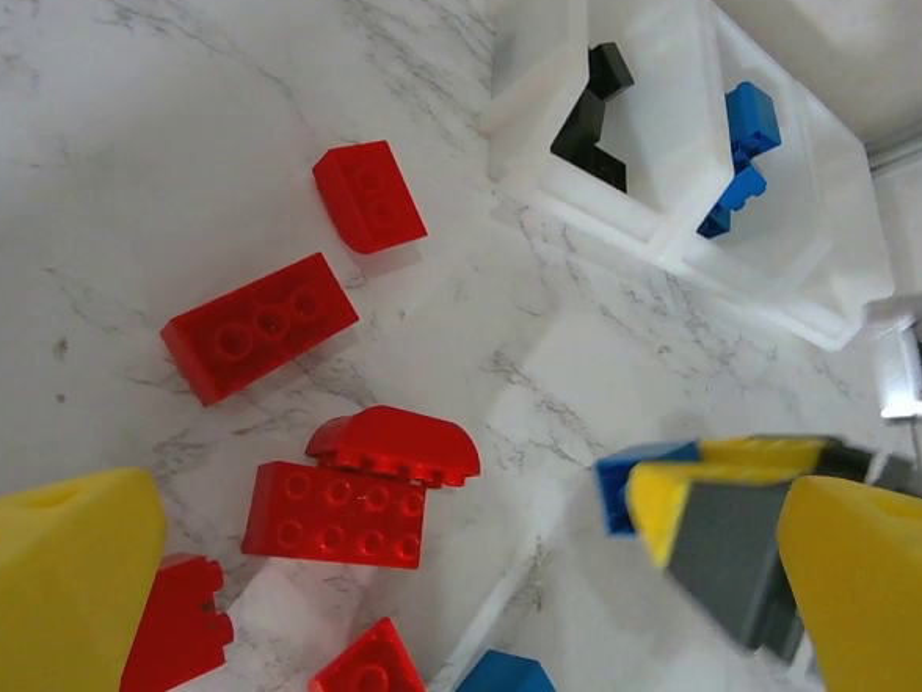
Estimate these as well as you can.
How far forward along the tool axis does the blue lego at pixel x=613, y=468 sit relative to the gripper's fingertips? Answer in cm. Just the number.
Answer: 15.5
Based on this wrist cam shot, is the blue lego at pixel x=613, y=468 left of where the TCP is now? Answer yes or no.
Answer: No
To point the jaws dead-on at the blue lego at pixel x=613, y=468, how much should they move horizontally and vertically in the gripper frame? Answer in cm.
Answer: 6.9 to the right, then 14.0 down
